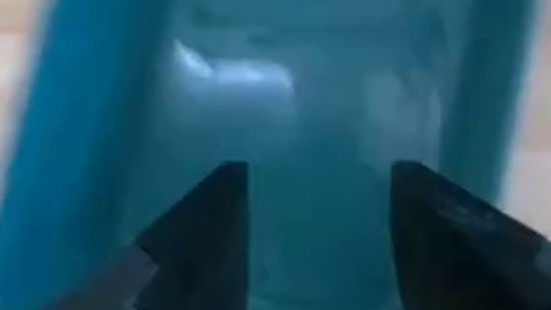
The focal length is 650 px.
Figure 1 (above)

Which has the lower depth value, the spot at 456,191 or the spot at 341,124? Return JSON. {"result": "spot at 456,191"}
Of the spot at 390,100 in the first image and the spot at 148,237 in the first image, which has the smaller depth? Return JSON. {"result": "spot at 148,237 in the first image"}
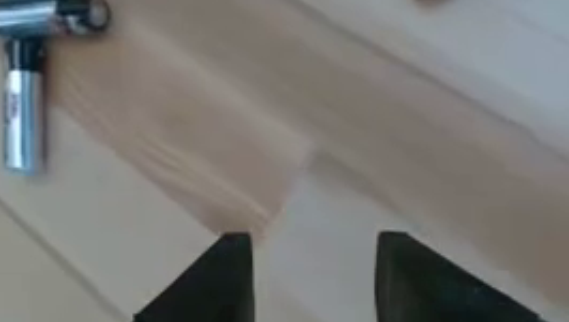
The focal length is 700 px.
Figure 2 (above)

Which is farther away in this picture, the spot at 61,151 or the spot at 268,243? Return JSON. {"result": "spot at 61,151"}
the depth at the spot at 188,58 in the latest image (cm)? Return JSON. {"result_cm": 23.7}
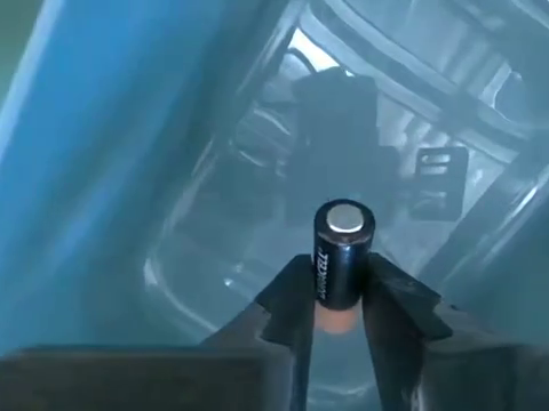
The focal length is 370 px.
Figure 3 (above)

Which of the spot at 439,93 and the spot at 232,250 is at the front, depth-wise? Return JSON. {"result": "spot at 439,93"}
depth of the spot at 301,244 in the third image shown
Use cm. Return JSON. {"result_cm": 14.8}
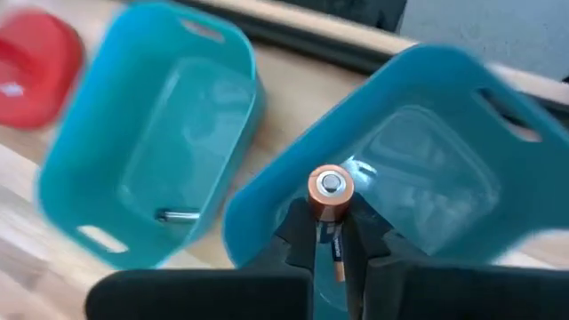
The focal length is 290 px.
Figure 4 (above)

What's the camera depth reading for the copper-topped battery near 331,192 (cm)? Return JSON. {"result_cm": 8.4}
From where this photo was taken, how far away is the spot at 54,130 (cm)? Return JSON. {"result_cm": 34.1}
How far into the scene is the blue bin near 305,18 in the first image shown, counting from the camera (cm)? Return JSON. {"result_cm": 24.7}
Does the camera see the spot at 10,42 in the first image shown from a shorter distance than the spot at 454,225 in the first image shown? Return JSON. {"result": false}
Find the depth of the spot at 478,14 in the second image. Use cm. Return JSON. {"result_cm": 20.2}
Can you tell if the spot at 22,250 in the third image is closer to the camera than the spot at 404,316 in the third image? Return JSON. {"result": false}
